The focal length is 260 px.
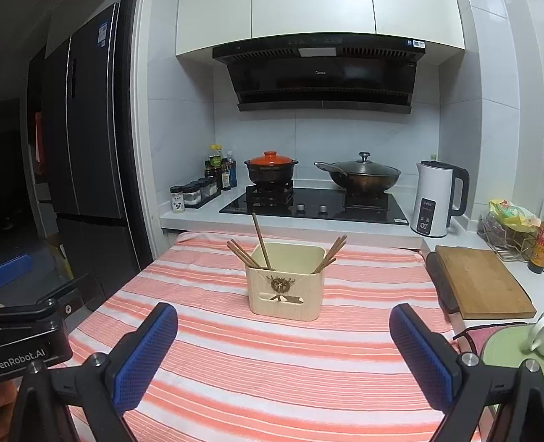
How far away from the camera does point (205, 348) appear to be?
1.501ft

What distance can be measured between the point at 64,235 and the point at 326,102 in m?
1.787

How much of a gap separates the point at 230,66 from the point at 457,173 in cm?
107.0

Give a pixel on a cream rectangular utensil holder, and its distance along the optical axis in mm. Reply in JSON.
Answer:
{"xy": [285, 281], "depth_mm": 500}

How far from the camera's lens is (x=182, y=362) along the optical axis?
420mm

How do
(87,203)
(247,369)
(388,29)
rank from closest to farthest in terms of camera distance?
1. (247,369)
2. (388,29)
3. (87,203)

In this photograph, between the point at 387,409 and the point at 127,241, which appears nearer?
the point at 387,409

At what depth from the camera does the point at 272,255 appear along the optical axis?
0.627 m

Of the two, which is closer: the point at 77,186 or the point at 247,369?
the point at 247,369

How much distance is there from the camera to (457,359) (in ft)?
0.211

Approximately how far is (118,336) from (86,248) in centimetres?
106.0

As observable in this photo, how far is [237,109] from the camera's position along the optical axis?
1362 millimetres

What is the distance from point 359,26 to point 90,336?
1.296m

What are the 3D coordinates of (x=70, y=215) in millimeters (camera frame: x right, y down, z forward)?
(-1212, -42, 1200)

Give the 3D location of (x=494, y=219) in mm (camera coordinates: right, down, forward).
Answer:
(755, -12, 635)

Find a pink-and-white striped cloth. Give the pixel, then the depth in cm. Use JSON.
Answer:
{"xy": [270, 365], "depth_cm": 41.6}

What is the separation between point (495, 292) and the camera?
1.333ft

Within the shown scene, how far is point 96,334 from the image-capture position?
46.1 cm

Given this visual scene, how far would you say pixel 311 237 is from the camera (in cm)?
86.1
